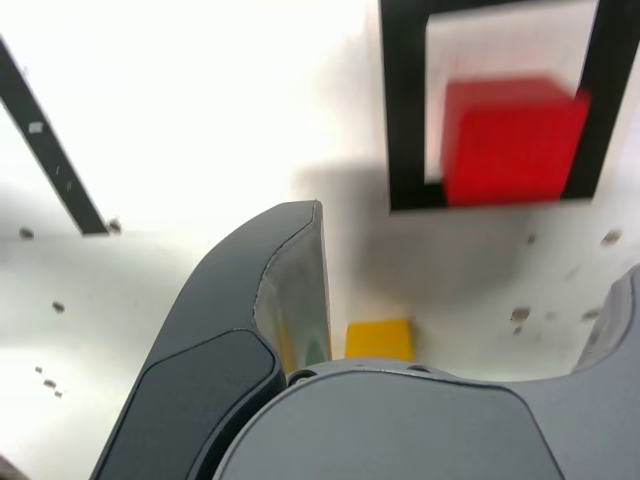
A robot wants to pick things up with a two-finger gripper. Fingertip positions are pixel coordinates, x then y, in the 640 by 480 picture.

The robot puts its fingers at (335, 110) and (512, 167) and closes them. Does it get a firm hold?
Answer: No

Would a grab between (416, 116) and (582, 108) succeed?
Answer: Yes

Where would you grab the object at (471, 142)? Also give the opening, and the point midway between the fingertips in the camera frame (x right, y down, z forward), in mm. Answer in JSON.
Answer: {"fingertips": [[477, 206], [569, 39]], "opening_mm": 75, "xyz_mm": [85, -45, 165]}

